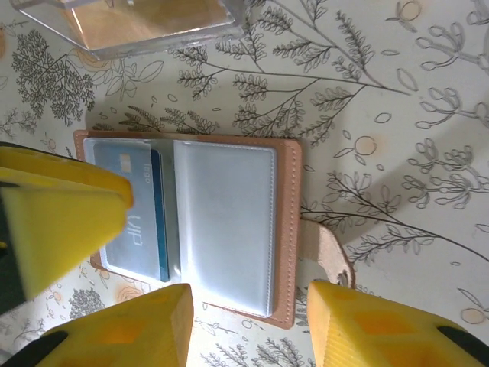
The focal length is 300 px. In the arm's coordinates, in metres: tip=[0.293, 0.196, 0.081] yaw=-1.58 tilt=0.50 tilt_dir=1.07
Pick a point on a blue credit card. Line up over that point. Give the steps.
Blue credit card: at (134, 252)
Going straight down, the gripper lands at: (306, 226)
Gap right in the image ≈ -0.111 m
Gap up in the image ≈ -0.030 m
Image right, in the arm's axes = (cos(yaw), sin(yaw)) = (cos(-1.58), sin(-1.58)) = (-0.009, -1.000)
Image up, in the arm's axes = (-sin(yaw), cos(yaw)) = (1.000, -0.009)
Move = gap right × image right + gap up × image up = -0.111 × (-0.009, -1.000) + (-0.030) × (1.000, -0.009) = (-0.029, 0.111) m
Goal = tip + move = (0.293, 0.196) + (-0.029, 0.111) = (0.264, 0.307) m
Distance to move = √((-0.029)² + 0.111²) = 0.115 m
Lined up already (within 0.02 m)? 0.115 ≥ 0.02, so no
